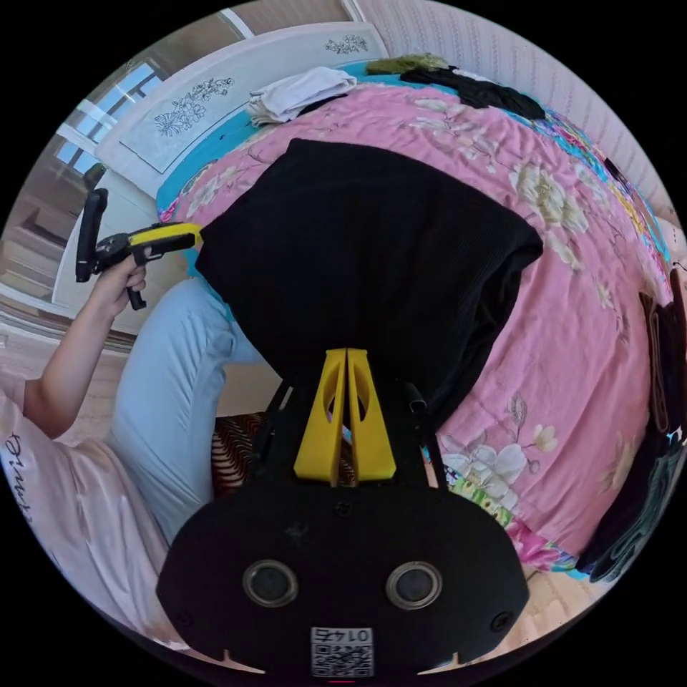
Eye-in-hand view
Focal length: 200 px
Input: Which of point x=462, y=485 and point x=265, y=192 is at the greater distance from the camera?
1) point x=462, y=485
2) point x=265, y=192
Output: 2
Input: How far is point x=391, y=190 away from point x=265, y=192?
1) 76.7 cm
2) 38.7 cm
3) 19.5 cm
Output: 3
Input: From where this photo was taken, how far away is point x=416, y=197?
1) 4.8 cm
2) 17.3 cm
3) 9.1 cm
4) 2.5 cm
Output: 2
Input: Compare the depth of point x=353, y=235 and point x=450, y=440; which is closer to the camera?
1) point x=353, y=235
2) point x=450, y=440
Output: 2
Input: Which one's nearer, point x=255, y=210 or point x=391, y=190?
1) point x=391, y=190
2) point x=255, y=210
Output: 1
